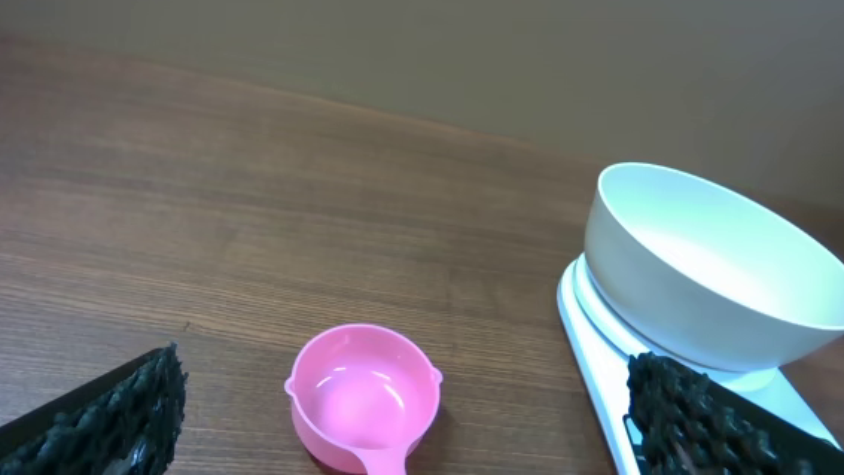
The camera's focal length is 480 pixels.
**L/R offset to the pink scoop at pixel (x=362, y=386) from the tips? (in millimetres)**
30 mm to the left.

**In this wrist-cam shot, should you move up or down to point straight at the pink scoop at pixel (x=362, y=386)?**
Down.

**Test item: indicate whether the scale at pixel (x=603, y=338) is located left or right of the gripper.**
Right.

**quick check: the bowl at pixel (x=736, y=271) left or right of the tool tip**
Right.

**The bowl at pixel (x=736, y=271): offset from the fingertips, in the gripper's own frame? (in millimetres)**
239 mm to the right / 129 mm down / 232 mm forward.

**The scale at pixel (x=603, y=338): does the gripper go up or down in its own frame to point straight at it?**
Down.

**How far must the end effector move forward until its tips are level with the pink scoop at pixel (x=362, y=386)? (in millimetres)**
123 mm.

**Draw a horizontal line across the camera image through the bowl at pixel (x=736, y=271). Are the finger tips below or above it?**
Below.

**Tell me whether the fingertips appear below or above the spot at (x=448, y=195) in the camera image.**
Below.

